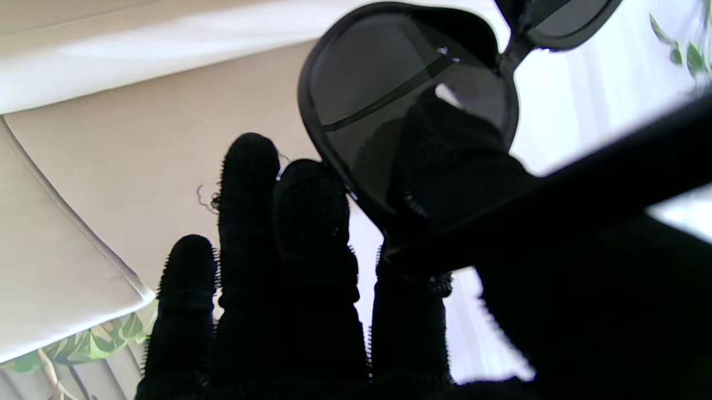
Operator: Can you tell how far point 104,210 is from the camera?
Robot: 28.7 cm
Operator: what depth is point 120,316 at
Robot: 30.1 cm
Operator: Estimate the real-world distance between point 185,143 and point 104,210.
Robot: 9.8 cm
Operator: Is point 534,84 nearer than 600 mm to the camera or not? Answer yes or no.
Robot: yes
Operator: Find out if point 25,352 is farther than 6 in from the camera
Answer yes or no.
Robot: yes
